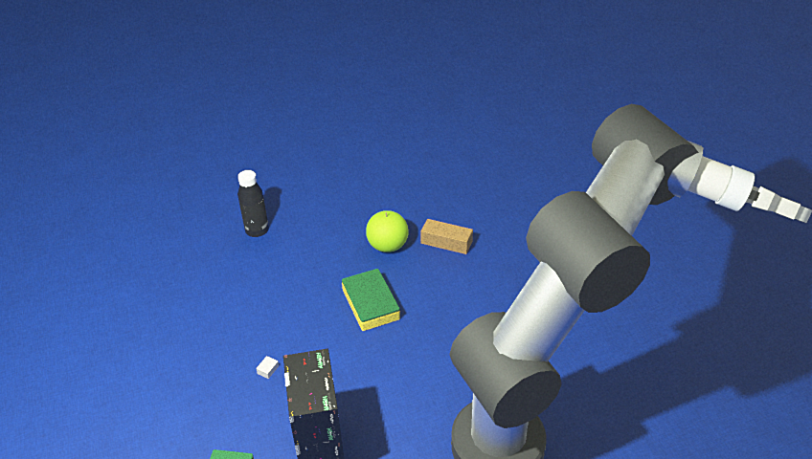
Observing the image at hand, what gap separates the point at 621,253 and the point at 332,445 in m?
0.469

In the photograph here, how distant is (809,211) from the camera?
1.170m

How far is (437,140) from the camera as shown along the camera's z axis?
1.776 meters

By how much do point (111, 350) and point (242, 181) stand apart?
36.0 cm

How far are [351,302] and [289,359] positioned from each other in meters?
0.274

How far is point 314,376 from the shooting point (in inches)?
44.20

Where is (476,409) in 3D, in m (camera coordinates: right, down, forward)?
(0.095, 0.242, 1.131)

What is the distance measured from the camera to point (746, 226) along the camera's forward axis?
61.25 inches

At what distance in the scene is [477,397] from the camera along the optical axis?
1.084m

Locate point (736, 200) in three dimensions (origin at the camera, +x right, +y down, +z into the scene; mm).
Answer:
(462, -41, 1176)

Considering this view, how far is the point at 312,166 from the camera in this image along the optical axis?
171.8 cm

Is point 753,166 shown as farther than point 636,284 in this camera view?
Yes

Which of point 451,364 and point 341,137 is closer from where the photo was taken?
point 451,364

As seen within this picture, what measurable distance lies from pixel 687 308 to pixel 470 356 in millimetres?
511

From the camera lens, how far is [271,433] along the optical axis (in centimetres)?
124.6

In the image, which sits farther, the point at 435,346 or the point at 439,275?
the point at 439,275

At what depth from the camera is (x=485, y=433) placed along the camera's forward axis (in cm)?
114.1
